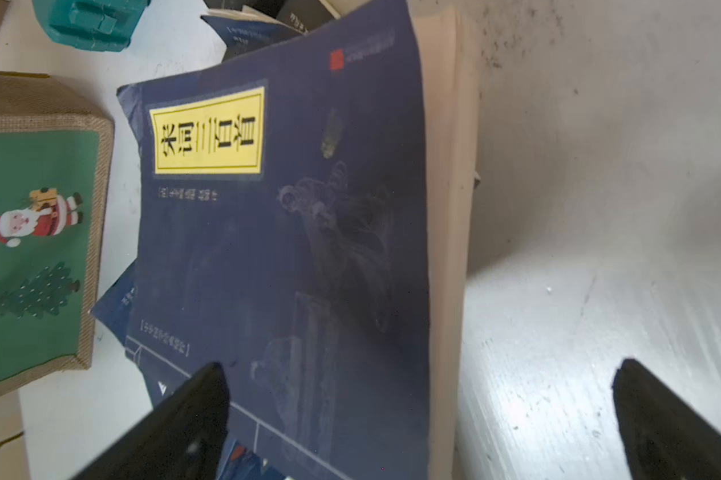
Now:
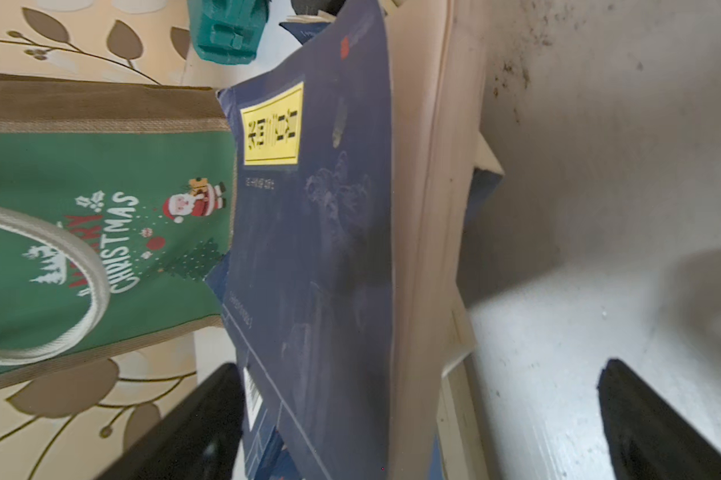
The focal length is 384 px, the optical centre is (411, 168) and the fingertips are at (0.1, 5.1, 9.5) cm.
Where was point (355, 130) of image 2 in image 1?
[359, 142]
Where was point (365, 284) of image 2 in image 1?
[384, 287]
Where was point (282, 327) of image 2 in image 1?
[250, 345]
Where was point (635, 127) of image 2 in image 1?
[572, 139]
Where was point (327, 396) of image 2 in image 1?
[334, 403]
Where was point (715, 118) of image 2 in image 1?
[631, 134]
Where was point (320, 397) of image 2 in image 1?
[322, 405]
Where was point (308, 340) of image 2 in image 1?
[297, 353]
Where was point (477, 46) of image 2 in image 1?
[474, 71]
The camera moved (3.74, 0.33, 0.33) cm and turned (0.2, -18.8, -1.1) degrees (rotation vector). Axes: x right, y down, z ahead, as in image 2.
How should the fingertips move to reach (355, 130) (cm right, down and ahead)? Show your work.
Match in image 1: (359, 142)
Lens distortion: small
Corrected for the turn = (359, 142) rotated by (-0.2, 18.8, 1.1) degrees = (487, 143)
Disparity in x = 487 − 355 = 132 px
Pixels from centre = 487 − 411 = 76 px
Depth = (focal length × move right − pixels from centre × move ahead) / disparity = (384 × 3.74 − 76 × 0.33) / 132 = (1436.16 − 25.08) / 132 = 1411.08 / 132 = 10.7 cm
Right of the camera = (x − centre x) × depth / focal length = (355 − 411) × 10.7 / 384 = -1.6 cm
Down from the camera = (y − centre y) × depth / focal length = (130 − 168) × 10.7 / 384 = -1.1 cm
From the fingertips = (right, down, depth) − fingertips = (-1.6, -1.1, 10.7) − (0.1, 5.1, 9.5) = (-1.7, -6.2, 1.2) cm
Between the fingers? no
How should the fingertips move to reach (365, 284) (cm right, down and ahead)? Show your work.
Match in image 1: (384, 287)
Lens distortion: small
Corrected for the turn = (384, 287) rotated by (-0.2, 18.8, 1.1) degrees = (510, 293)
Disparity in x = 510 − 365 = 145 px
Pixels from centre = 510 − 411 = 99 px
Depth = (focal length × move right − pixels from centre × move ahead) / disparity = (384 × 3.74 − 99 × 0.33) / 145 = (1436.16 − 32.67) / 145 = 1403.49 / 145 = 9.7 cm
Right of the camera ≈ -1.2 cm
Down from the camera ≈ 2.7 cm
From the fingertips = (right, down, depth) − fingertips = (-1.2, 2.7, 9.7) − (0.1, 5.1, 9.5) = (-1.3, -2.4, 0.2) cm
Between the fingers? no
